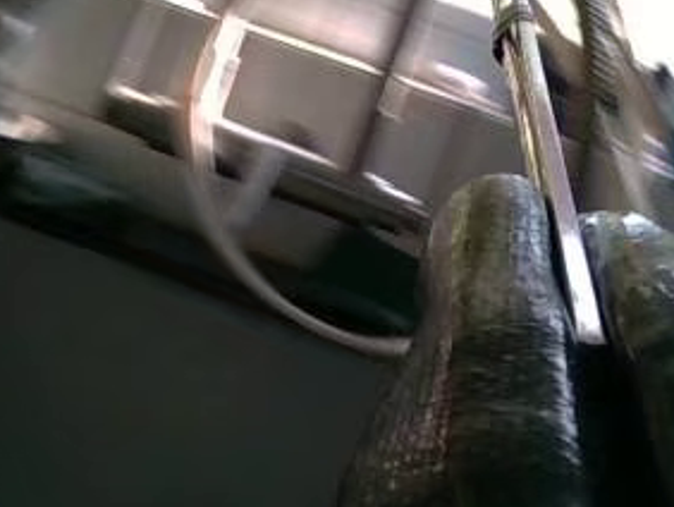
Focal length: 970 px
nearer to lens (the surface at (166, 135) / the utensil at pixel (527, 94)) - the utensil at pixel (527, 94)
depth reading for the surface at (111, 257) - 533 millimetres
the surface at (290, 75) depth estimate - 547 millimetres
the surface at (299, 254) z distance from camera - 555 millimetres
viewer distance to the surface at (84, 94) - 566 millimetres
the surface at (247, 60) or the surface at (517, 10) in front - the surface at (517, 10)
